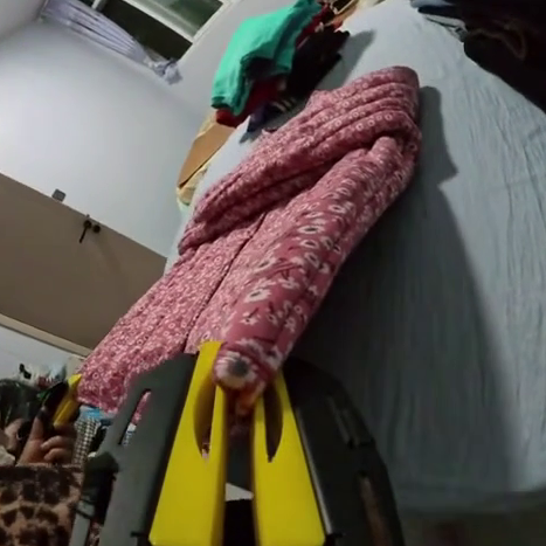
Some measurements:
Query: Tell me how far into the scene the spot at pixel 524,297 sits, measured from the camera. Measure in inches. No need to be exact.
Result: 9 inches
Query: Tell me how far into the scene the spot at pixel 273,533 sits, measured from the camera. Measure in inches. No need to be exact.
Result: 2 inches
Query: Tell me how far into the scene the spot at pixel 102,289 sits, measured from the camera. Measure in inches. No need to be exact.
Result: 77 inches
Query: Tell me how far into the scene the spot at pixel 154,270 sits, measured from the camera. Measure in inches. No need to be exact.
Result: 83 inches
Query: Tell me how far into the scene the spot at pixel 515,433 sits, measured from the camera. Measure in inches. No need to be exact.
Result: 7 inches
